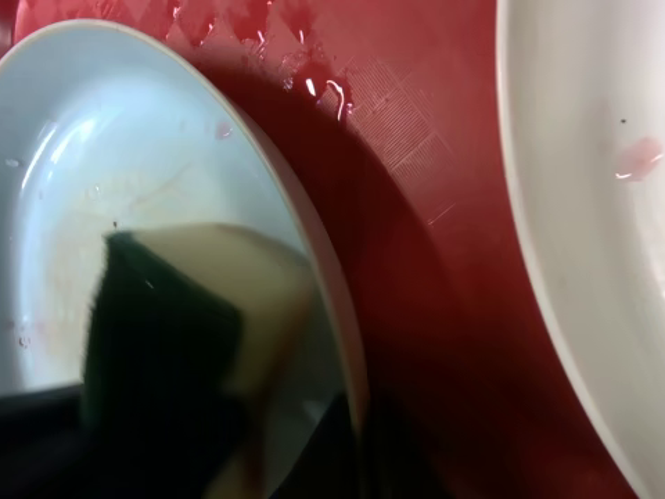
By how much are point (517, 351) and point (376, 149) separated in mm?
48

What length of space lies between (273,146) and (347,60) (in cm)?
2.5

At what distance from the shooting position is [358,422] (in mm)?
83

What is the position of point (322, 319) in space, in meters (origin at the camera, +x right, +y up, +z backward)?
(-0.002, -0.015, -0.095)

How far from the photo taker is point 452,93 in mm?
82

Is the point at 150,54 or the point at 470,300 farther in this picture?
the point at 150,54

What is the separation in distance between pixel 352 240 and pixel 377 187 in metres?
0.013

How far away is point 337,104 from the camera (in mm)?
96

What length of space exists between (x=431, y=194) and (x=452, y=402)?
0.041 meters

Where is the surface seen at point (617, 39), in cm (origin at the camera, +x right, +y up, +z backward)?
(4.0, 2.9, -6.0)

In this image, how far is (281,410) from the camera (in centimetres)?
10.5

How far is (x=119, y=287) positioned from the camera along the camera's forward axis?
0.292 feet

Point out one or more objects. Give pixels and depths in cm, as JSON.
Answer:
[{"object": "pale blue plate", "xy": [50, 208], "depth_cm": 15.7}]

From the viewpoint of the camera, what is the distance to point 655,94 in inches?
2.33

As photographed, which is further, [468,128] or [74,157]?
[74,157]

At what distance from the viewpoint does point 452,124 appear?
8.3cm

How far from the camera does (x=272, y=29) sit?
0.343ft

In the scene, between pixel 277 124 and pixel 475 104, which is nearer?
pixel 475 104
